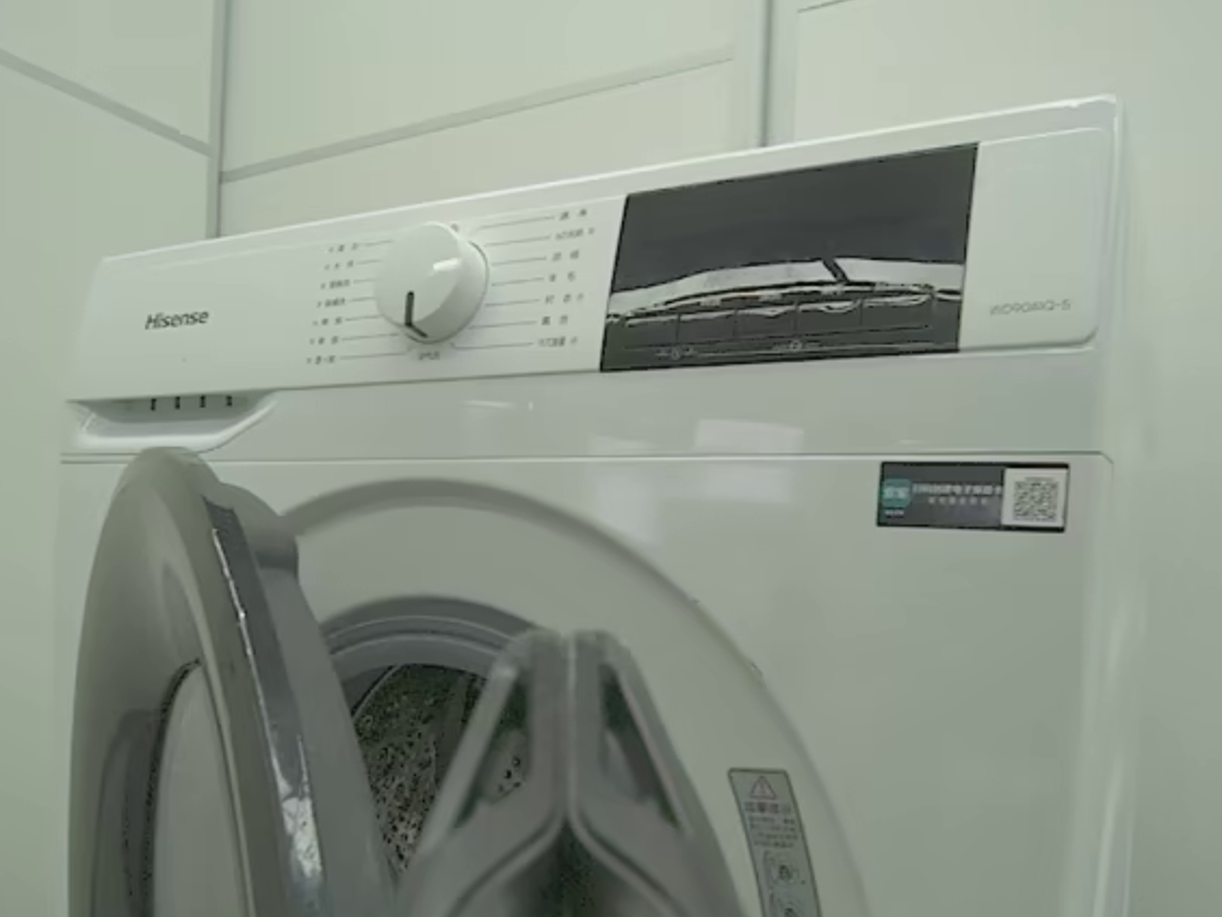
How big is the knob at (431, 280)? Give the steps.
True size ~ 3.9 cm
Edge pixels: (401, 327), (461, 237)
Size in the image = sqrt((461 - 401)**2 + (327 - 237)**2) = 108 px
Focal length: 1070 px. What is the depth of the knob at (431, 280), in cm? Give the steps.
Distance from the camera = focal length * true size / size in the image = 1070 * 3.9 / 108 = 38.6 cm
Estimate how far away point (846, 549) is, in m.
0.35
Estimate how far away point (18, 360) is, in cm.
105.3
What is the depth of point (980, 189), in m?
0.29
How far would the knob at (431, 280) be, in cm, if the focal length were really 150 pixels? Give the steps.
Distance from the camera = focal length * true size / size in the image = 150 * 3.9 / 108 = 5.4 cm
